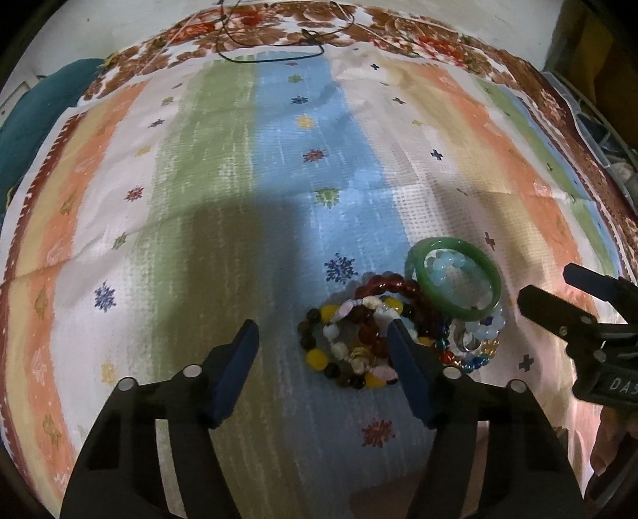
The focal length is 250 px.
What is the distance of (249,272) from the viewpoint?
16.3 centimetres

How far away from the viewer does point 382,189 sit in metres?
0.199

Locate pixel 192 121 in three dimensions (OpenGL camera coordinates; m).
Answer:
(-0.156, 0.169, -0.226)

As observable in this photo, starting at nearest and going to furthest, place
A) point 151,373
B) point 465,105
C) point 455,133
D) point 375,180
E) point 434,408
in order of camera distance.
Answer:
point 434,408 < point 151,373 < point 375,180 < point 455,133 < point 465,105

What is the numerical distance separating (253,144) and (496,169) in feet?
0.951

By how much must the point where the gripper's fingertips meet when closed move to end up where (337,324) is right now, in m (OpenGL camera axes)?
(0.010, -0.004, -0.022)

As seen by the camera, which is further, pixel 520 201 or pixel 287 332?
pixel 520 201

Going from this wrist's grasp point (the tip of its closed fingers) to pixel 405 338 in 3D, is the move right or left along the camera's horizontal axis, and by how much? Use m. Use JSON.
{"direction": "right", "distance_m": 0.034}

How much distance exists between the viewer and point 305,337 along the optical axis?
0.489ft

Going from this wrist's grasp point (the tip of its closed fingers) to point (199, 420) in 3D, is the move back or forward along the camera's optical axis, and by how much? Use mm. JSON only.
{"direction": "back", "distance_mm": 78}

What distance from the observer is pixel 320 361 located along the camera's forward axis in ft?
0.470

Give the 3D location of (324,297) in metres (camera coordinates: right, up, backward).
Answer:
(0.001, -0.022, -0.162)

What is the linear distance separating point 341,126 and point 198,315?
0.227 m

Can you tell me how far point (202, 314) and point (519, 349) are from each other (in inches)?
9.84

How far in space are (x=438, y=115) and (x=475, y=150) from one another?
0.076 m

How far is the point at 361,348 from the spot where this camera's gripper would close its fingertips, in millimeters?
33

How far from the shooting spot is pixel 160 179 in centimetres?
19.0

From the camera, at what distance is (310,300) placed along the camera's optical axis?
161mm

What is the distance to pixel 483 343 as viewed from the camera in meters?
0.152

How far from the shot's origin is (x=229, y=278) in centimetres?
16.0

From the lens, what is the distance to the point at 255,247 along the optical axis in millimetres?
171

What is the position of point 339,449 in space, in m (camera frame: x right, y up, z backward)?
(0.010, -0.115, -0.120)

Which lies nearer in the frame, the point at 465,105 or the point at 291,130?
the point at 291,130

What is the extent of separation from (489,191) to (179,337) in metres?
0.316

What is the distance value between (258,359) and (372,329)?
0.073 m

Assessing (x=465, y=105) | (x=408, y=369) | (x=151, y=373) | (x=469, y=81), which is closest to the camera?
(x=408, y=369)
